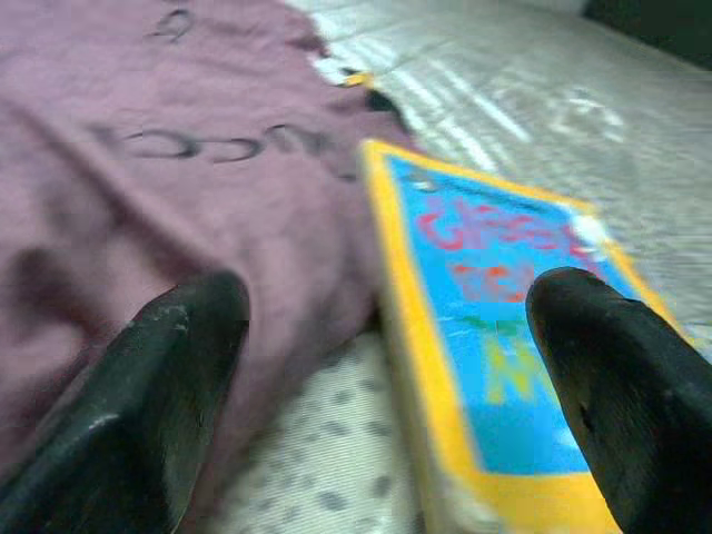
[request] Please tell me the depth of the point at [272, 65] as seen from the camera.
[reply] Approximately 31.7 cm
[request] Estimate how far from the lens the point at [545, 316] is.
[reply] Approximately 9.4 cm
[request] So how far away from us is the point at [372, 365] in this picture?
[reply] Approximately 15.6 cm
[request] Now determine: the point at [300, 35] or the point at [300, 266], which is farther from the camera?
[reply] The point at [300, 35]
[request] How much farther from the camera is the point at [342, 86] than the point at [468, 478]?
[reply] Approximately 21.7 cm
